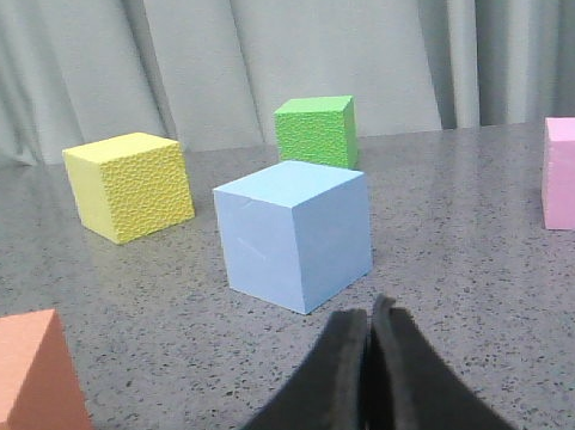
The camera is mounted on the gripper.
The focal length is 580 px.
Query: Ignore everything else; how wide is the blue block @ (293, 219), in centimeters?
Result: 8.1 centimeters.
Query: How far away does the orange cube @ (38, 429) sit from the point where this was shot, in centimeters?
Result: 17.2 centimeters.
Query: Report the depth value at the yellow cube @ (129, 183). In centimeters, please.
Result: 40.4 centimeters.
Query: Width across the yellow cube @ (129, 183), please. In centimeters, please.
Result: 8.3 centimeters.
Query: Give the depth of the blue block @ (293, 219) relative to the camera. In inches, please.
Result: 11.1 inches.
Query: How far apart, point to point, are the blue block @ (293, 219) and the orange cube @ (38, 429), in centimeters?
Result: 13.9 centimeters.
